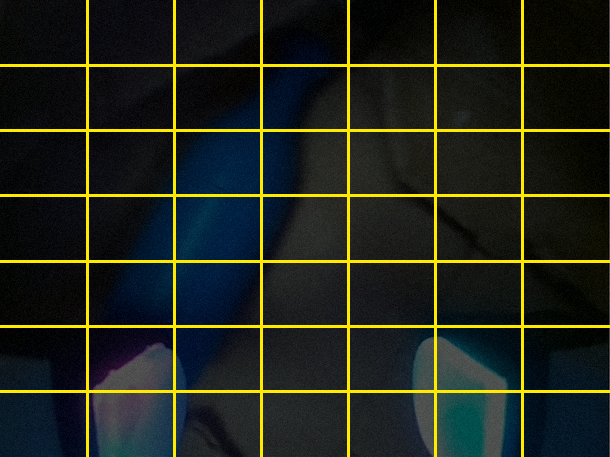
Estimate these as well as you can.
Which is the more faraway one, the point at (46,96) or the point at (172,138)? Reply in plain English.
Of the point at (46,96) and the point at (172,138), the more distant from the viewpoint is the point at (172,138).
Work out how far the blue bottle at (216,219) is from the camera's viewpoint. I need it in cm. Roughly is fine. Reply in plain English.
The blue bottle at (216,219) sits 8 cm from the camera.
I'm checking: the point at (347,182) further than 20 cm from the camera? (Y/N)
N
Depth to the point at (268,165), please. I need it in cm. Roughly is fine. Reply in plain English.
Looking through the camera, the point at (268,165) is about 9 cm away.
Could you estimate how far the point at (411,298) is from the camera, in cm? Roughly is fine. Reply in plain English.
From the viewpoint of this photo, the point at (411,298) is 10 cm away.
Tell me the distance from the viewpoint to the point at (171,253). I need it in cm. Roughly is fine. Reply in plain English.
Measured from the camera, the point at (171,253) is 8 cm away.
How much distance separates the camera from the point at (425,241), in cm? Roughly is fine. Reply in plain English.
Looking through the camera, the point at (425,241) is about 10 cm away.
